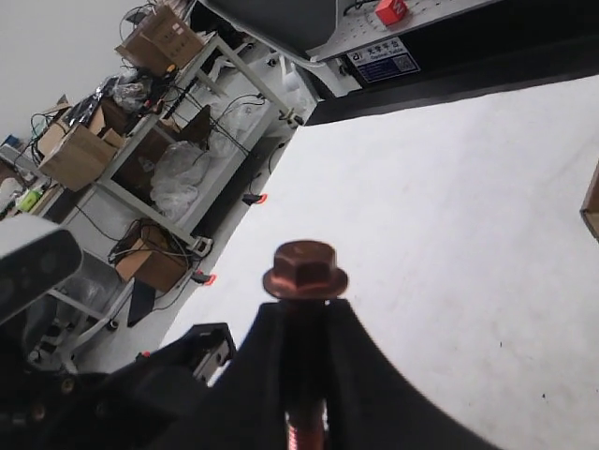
Operator: Which is it in the photo: is the box located at (163, 41) to the left or to the right of the bolt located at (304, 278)?
Robot: left
Operator: Where is the bolt vertically in the frame compared to the box located at (163, 41), up or down?
Robot: down
Operator: does moving the bolt to the box located at (163, 41) mean bringing it closer to the camera or farther from the camera?
Robot: farther
Operator: In this gripper camera view, is the box located at (163, 41) too wide to fit between fingers that open to 200 millimeters? True or false?
Robot: True
